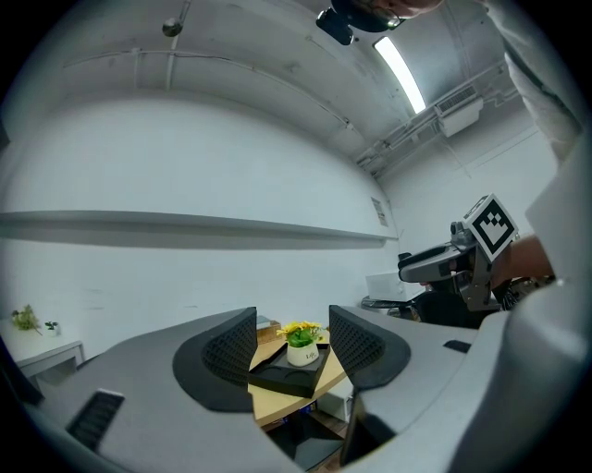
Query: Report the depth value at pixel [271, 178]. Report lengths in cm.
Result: 109.2
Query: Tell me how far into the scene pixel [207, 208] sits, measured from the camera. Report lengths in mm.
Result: 731
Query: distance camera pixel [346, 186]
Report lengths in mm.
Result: 1827
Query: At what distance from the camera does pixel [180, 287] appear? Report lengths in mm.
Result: 642
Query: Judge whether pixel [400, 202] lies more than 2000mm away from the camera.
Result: Yes
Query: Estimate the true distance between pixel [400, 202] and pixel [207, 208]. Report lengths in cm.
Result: 341.7
